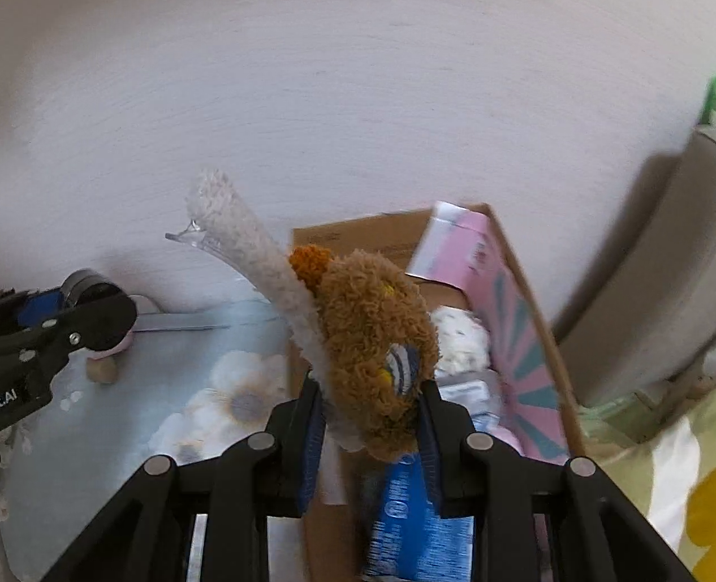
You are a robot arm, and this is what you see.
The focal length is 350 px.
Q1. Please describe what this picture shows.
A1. A gripper holds a fuzzy brown item with a pale, fluffy strip over an open cardboard box containing several items, beside a pale blue fabric with white flowers.

Q2. Which sits further from the lens, the brown plush toy at column 375, row 346 or pixel column 522, row 41?
A2. Pixel column 522, row 41.

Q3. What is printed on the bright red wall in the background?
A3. The wall in the background is not bright red but plain and whitish.

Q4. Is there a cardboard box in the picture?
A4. Yes, there is.

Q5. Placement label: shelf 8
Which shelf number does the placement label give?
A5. Shelf 8

